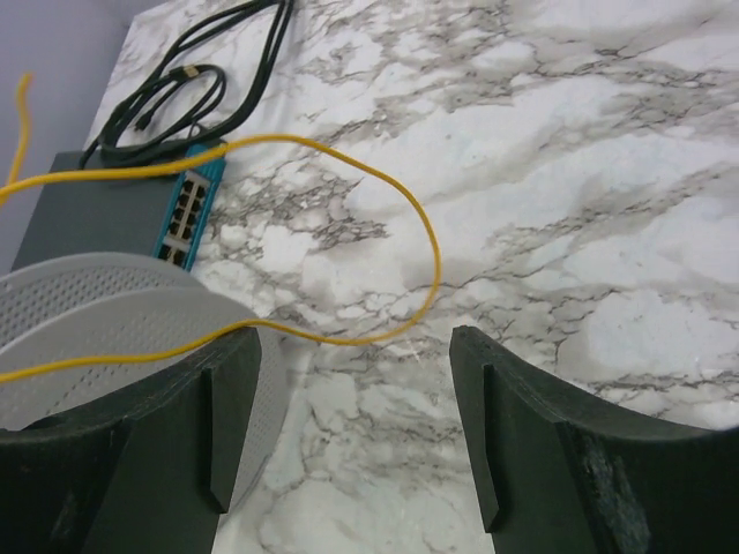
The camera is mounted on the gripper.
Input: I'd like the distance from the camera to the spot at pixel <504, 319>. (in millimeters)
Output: Maybe 266 millimeters.
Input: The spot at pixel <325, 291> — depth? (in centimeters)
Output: That's 34.2 centimeters.
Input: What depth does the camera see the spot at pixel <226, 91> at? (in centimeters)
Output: 48.9 centimeters.
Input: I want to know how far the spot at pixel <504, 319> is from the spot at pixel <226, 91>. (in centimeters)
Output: Straight line: 39.5 centimeters.
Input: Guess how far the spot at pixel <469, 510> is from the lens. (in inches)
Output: Estimated at 9.7 inches.
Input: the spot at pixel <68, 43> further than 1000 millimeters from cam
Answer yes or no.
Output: No.
